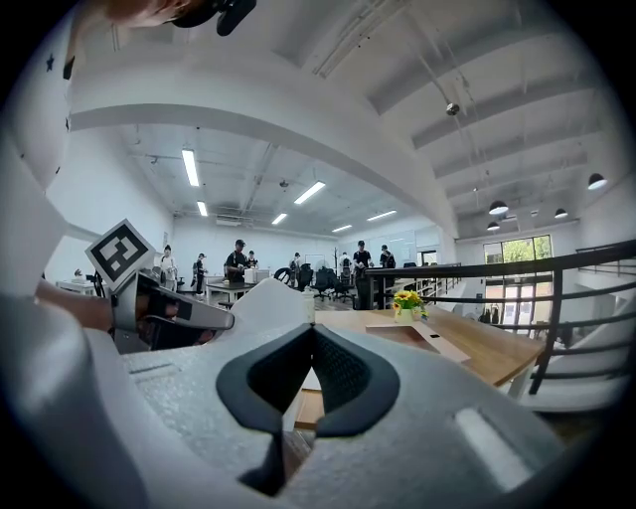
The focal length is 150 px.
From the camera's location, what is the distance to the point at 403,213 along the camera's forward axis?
192.06 inches

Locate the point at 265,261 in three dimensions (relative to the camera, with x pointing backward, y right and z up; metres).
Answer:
(-5.539, -1.914, -0.439)

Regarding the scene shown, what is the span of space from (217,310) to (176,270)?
6126 millimetres

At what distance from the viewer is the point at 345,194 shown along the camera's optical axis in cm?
465.0

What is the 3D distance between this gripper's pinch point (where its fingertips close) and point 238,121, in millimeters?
1412

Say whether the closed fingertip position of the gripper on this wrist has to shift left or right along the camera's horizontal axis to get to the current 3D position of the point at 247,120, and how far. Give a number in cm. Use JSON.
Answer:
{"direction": "left", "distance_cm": 51.2}

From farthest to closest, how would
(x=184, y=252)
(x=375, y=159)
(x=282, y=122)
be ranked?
(x=184, y=252)
(x=375, y=159)
(x=282, y=122)

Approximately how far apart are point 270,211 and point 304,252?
6.831 ft

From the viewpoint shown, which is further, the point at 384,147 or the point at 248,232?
the point at 248,232

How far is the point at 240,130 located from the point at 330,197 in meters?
4.099

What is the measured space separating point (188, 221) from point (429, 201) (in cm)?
723.8

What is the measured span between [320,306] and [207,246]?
4.460 m

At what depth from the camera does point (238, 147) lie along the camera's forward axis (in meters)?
2.447

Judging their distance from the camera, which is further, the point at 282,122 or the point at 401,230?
the point at 401,230

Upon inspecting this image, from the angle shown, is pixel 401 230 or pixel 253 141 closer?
pixel 253 141

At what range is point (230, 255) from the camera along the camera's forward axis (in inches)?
110.40

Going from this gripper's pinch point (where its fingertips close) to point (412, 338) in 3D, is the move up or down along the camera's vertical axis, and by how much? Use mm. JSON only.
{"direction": "down", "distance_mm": 280}

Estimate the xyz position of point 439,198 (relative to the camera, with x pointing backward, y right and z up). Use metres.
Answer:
(-3.255, 3.299, 1.393)

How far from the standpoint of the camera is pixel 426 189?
263.8 centimetres

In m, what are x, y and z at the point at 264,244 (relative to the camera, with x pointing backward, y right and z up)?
(-5.639, -1.987, 0.244)

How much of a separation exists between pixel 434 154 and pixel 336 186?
2.742m

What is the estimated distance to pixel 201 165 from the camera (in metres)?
2.689

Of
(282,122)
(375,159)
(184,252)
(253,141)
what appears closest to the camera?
(282,122)

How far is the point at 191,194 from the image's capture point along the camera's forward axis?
3.644m

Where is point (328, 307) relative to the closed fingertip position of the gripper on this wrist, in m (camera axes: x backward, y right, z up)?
(-3.424, 0.301, -1.345)

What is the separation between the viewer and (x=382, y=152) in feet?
5.712

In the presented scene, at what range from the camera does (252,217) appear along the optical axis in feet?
17.724
